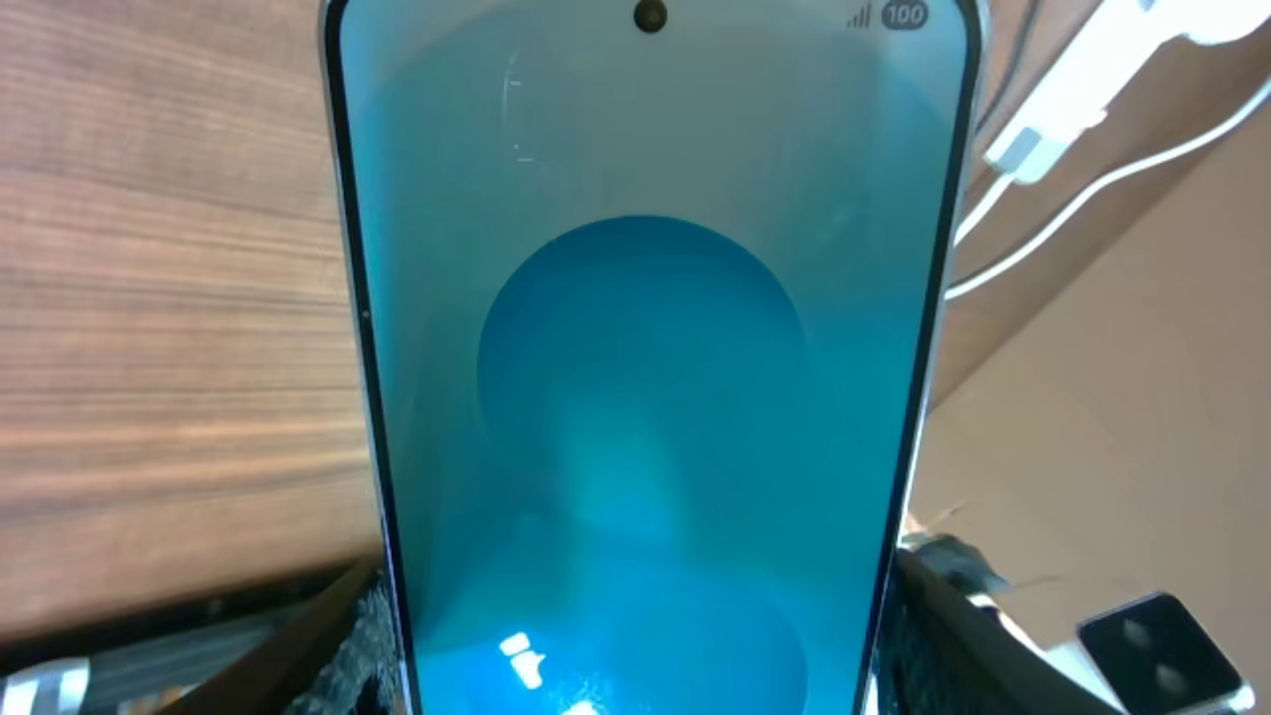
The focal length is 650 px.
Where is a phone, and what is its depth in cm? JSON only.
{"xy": [650, 175], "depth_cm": 7.1}
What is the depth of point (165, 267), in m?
0.192
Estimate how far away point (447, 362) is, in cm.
7.6
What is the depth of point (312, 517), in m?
0.319
